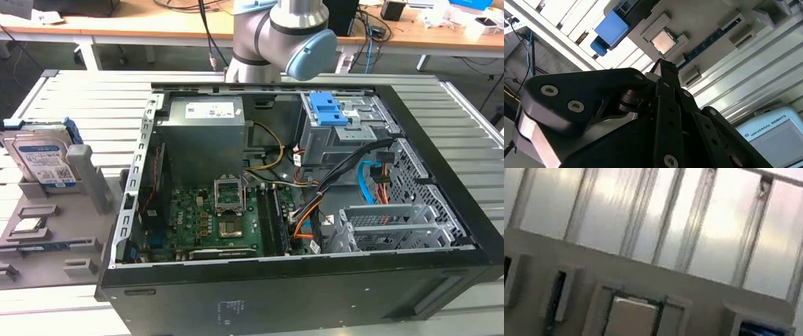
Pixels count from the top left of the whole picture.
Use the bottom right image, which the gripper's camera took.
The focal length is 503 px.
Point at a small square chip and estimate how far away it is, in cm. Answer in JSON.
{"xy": [630, 321], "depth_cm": 32.9}
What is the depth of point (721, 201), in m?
0.350
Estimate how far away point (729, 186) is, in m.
0.350
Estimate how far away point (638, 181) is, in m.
0.349
